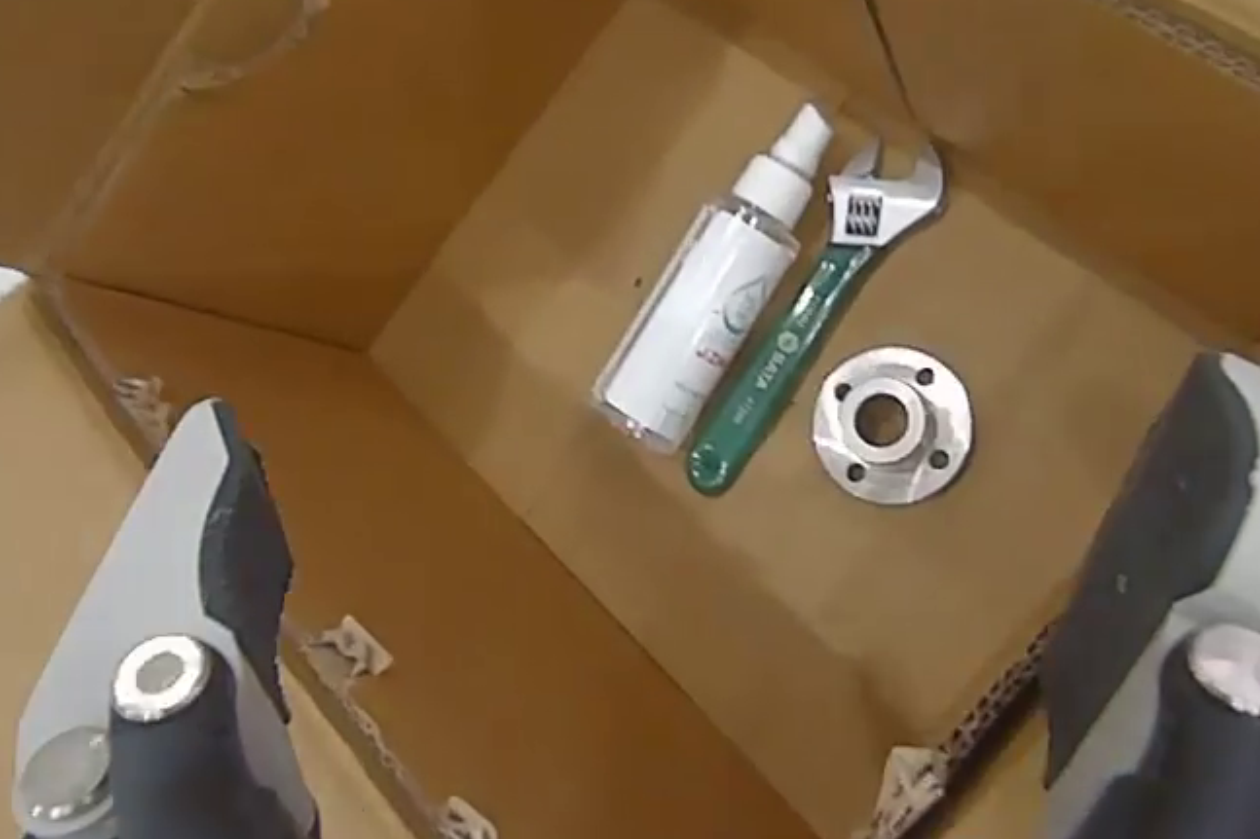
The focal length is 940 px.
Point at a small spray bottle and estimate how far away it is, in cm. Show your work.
Position in the image: (713, 289)
Endpoints: (628, 431), (819, 112)
Span in the image = √((819 − 628)² + (431 − 112)²) = 372 px
True span ≈ 13.9 cm
Depth = focal length × true span ÷ span in the image = 940 × 13.9 ÷ 372 = 35.1 cm
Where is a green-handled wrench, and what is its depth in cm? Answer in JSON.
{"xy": [869, 211], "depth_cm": 34.7}
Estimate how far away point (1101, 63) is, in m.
0.207
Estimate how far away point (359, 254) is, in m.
0.386
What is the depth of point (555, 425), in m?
0.389
